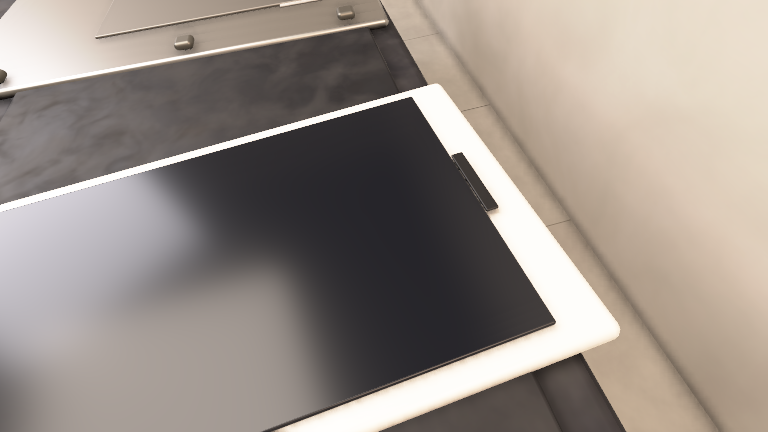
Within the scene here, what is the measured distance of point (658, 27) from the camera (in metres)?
0.668

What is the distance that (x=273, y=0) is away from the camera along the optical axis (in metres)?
0.418

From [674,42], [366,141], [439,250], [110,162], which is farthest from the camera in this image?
[674,42]

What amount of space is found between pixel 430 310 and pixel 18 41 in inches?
20.89

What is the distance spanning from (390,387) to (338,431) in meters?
0.028

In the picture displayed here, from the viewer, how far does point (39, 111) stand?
1.118ft

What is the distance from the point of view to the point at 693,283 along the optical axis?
0.732 metres

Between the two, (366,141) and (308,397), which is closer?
(308,397)

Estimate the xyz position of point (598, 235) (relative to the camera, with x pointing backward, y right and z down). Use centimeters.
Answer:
(-98.1, 54.4, 4.9)

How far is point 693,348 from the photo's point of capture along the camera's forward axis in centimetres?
77.2

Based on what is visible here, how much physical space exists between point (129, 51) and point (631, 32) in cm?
81.4

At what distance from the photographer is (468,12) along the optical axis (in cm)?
139.6

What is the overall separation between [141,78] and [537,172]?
1096 millimetres

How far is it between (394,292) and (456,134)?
0.128 metres

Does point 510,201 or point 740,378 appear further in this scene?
point 740,378

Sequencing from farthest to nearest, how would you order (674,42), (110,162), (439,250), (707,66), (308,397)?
1. (674,42)
2. (707,66)
3. (110,162)
4. (439,250)
5. (308,397)

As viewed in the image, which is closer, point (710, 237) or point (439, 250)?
point (439, 250)

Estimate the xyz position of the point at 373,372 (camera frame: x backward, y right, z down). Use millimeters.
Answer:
(-176, -5, 71)

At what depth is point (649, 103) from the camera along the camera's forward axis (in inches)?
28.61

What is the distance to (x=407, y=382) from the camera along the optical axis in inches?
6.88

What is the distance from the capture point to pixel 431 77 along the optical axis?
1548mm

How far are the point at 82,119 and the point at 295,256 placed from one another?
0.256m

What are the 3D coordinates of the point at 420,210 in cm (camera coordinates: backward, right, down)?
(-22.9, 2.2, -0.3)
